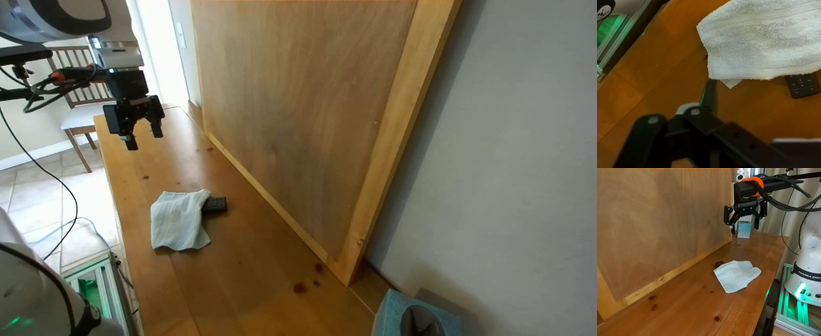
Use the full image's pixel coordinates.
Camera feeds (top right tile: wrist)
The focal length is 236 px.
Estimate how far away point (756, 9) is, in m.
0.337
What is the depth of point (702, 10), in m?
0.393
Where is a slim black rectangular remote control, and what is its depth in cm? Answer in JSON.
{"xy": [804, 88], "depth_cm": 40.3}
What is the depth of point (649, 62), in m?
0.458
